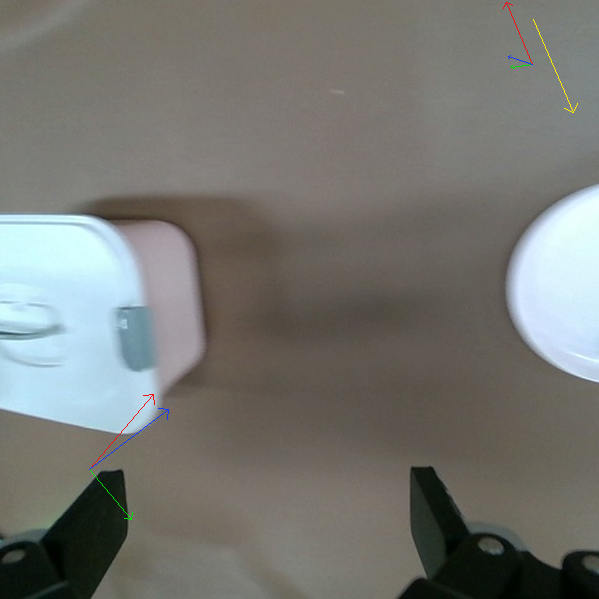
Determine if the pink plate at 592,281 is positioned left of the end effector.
no
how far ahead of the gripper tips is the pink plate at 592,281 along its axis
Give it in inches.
Approx. 11 in.
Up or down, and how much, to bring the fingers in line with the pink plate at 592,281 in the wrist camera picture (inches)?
The pink plate at 592,281 is 2 in up.
